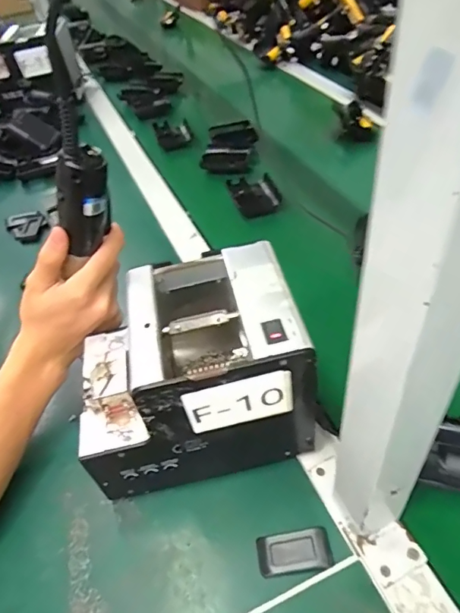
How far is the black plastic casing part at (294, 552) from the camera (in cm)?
34.9
